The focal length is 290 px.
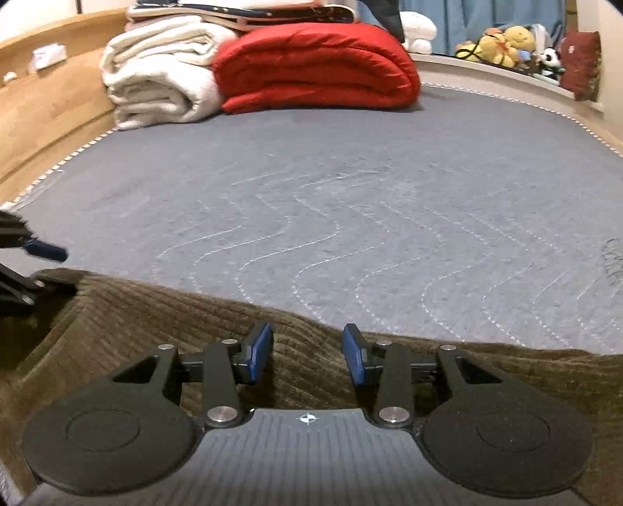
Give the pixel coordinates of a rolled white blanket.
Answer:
(155,86)

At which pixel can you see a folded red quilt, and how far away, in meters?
[315,66], 0.639 meters

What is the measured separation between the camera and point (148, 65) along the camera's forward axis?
2.315 ft

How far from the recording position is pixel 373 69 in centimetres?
59.7

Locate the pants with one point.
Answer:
(155, 319)

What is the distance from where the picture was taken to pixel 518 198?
32.8cm

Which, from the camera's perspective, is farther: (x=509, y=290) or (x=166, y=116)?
(x=166, y=116)

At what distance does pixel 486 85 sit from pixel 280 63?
0.904 meters

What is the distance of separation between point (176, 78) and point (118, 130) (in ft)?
1.456

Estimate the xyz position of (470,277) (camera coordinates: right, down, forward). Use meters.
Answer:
(0.143, 0.014, 0.233)

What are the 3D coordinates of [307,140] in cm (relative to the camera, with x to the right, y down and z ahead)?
(-0.5, -23.5, 53.4)

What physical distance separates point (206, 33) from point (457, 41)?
4.712 feet

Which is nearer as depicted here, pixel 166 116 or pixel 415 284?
pixel 415 284

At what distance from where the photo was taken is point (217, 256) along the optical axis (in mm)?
290

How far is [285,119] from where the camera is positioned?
684mm

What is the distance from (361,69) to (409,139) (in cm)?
27.6

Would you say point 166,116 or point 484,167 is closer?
point 484,167

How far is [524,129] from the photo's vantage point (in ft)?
1.950

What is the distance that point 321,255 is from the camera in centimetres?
27.5

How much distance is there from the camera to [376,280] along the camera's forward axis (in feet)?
0.799
